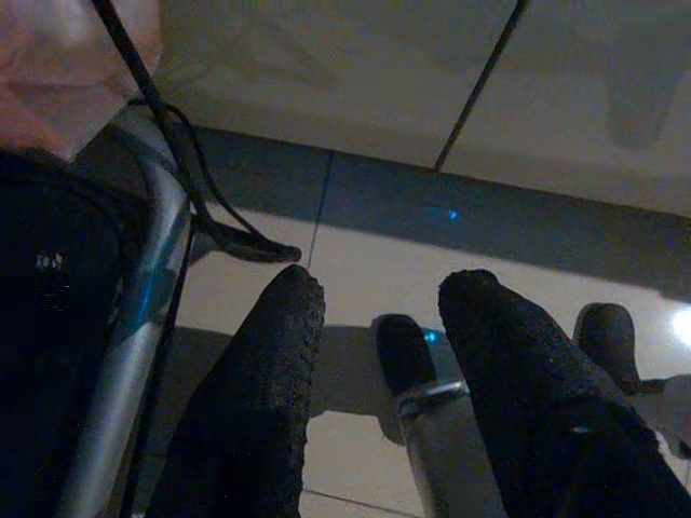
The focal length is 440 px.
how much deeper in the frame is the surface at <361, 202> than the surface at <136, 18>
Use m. Approx. 0.436 m
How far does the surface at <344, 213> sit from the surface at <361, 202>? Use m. Approx. 0.028 m
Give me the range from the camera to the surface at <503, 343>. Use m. Approx. 0.073 m
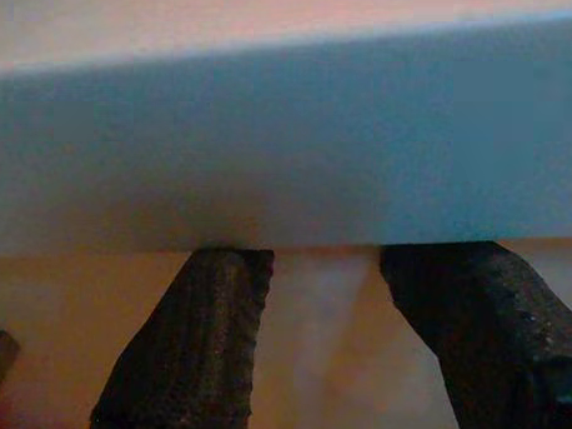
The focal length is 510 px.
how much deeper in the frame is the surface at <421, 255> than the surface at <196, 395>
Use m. Approx. 0.024 m
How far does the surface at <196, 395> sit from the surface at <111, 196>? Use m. Approx. 0.032 m
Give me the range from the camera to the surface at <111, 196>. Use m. Approx. 0.075 m
